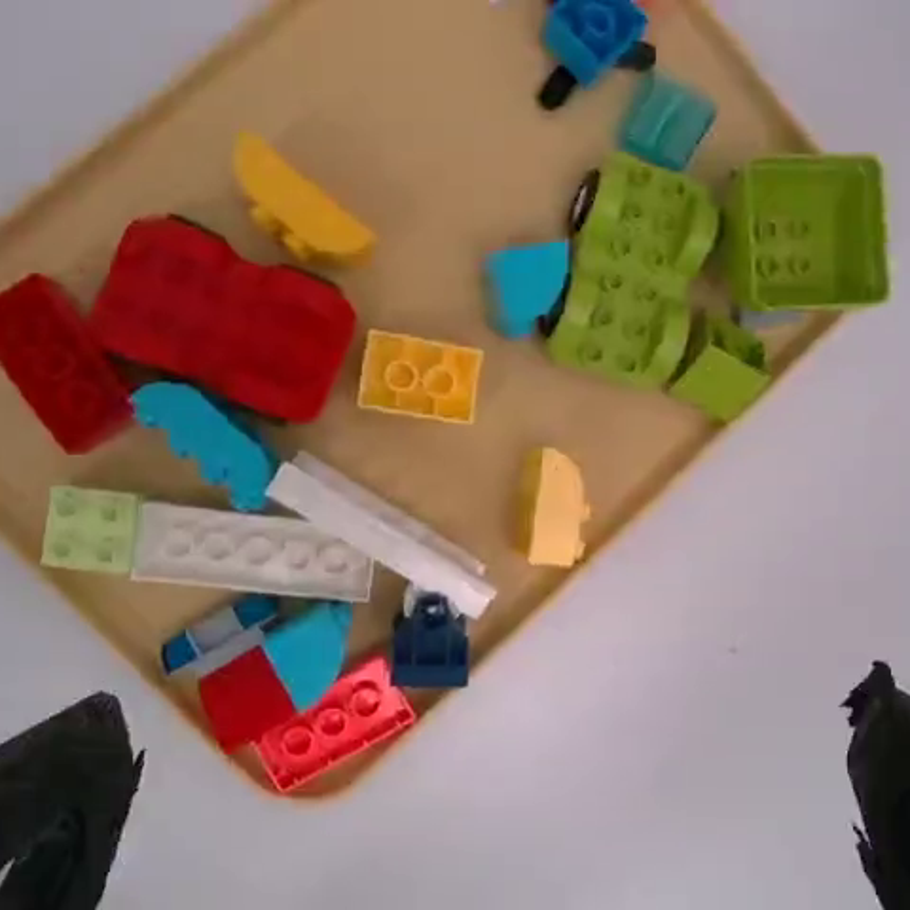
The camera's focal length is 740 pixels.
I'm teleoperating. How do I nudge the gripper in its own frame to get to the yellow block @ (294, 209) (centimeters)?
7.6 cm to the left, 3.5 cm up and 23.0 cm forward to get there.
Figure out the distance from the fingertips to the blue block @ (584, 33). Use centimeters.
30.9 cm.
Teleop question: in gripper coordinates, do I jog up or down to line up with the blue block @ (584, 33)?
In the tool frame, the vertical direction toward the blue block @ (584, 33) is up.
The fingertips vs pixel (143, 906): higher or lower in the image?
In the image, the fingertips appear higher than pixel (143, 906).
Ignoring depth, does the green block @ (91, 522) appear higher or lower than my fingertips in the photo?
The green block @ (91, 522) is higher in the photo.
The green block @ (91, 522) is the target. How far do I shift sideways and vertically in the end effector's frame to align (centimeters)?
To center the green block @ (91, 522) on the tool axis, the gripper moves 15.7 cm to the left and 7.5 cm down.
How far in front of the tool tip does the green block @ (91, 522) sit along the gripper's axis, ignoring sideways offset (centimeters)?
The green block @ (91, 522): 17.8 cm.
